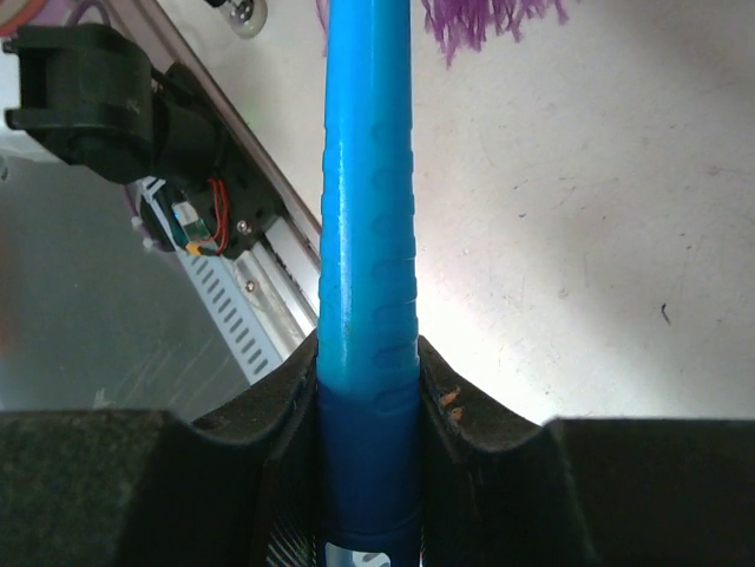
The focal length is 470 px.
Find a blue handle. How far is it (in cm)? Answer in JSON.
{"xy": [368, 360], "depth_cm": 9.2}
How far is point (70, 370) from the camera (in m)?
0.497
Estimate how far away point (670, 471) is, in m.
0.032
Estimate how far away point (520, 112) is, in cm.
30.0
